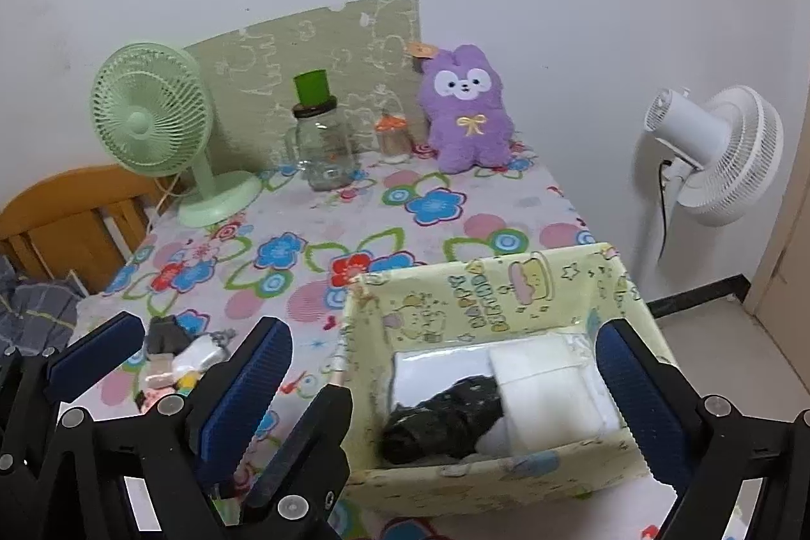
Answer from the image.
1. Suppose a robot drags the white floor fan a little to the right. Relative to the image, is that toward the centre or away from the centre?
away from the centre
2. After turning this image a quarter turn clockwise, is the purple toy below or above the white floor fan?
above
